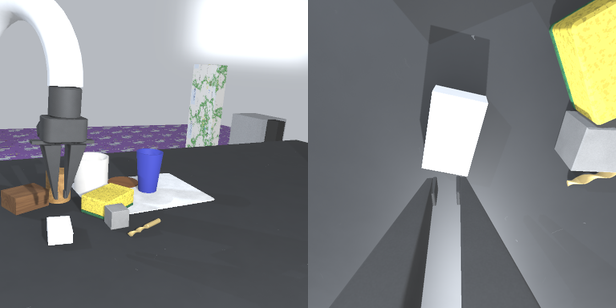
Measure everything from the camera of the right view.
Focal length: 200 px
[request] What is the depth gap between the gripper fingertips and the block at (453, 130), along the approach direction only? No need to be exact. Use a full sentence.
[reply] The along-axis distance from the fingertips to the block at (453, 130) works out to 5 cm.
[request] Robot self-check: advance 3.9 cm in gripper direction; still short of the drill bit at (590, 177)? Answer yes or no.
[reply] yes
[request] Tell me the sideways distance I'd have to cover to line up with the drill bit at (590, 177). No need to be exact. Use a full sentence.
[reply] Seen from the wrist camera, the drill bit at (590, 177) is offset from the fingertips by 14 cm right.
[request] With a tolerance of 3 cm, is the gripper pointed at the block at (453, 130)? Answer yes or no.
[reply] yes
